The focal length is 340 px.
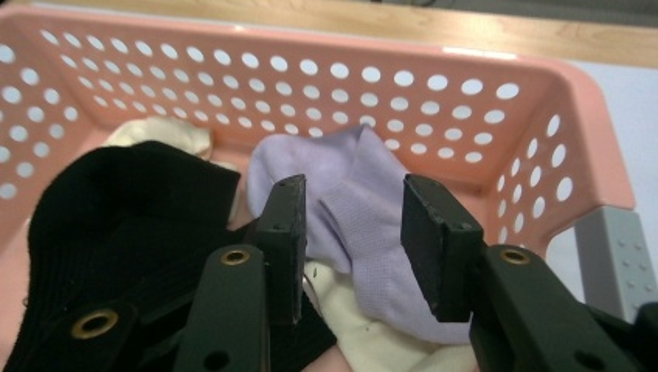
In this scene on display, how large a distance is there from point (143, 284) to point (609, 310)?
0.545 ft

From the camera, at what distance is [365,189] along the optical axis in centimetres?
16.7

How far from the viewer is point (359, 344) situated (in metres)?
0.15

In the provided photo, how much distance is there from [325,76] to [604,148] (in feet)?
0.37

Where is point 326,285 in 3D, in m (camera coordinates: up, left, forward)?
(-0.049, 0.001, 0.163)

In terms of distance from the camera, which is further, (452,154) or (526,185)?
(452,154)

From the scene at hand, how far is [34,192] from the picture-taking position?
0.669ft

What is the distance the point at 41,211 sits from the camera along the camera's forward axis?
0.15 m

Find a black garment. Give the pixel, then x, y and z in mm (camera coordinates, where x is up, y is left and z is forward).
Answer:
(115, 225), at (-19, 103, 163)

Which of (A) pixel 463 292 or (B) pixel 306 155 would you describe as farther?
(B) pixel 306 155

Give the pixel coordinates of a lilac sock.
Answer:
(365, 210)

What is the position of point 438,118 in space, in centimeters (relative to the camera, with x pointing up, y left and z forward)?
(3.3, -5.5, 16.7)

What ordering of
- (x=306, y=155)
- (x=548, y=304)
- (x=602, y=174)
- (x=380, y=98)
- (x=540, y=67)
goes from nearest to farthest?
1. (x=548, y=304)
2. (x=602, y=174)
3. (x=540, y=67)
4. (x=380, y=98)
5. (x=306, y=155)

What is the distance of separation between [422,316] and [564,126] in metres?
0.10

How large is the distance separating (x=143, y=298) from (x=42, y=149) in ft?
0.44

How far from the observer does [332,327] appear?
0.16 meters

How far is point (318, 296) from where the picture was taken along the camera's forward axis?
162 millimetres

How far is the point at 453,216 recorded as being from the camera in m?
0.08

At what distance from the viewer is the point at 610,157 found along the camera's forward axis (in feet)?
0.36
